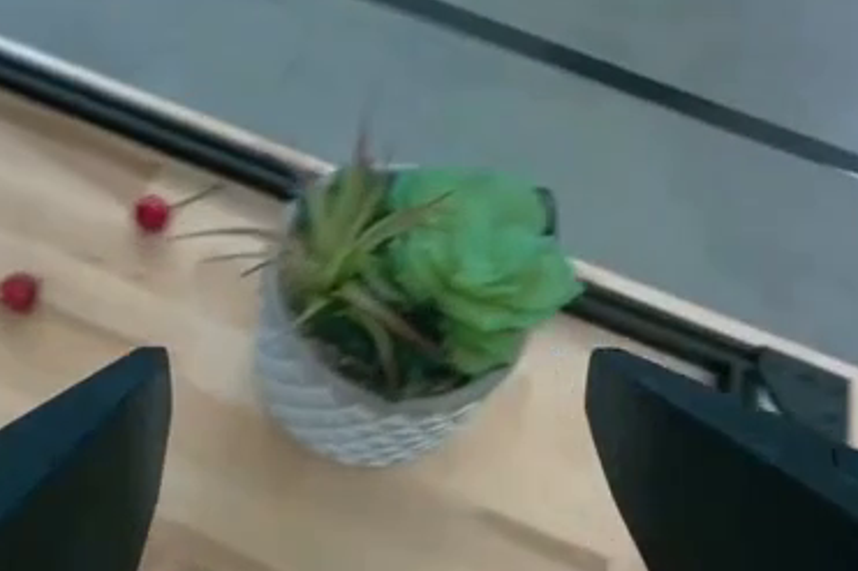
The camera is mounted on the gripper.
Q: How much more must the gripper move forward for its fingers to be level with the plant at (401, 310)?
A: about 7.5in
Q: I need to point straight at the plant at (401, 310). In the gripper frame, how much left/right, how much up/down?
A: 0.8in right and 3.1in down
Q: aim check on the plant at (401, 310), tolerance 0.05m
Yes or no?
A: no
